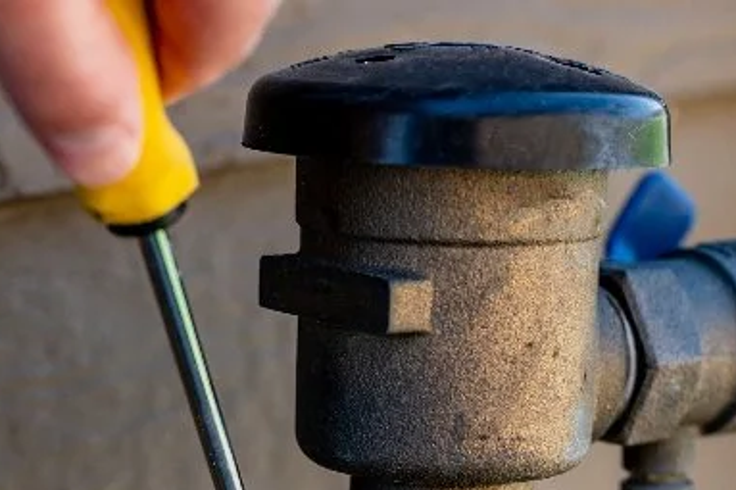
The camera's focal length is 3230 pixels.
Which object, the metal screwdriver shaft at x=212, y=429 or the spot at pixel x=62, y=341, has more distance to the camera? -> spot at pixel x=62, y=341
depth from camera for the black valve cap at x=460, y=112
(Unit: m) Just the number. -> 0.546
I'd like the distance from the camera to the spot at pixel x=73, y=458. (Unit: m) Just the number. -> 0.701
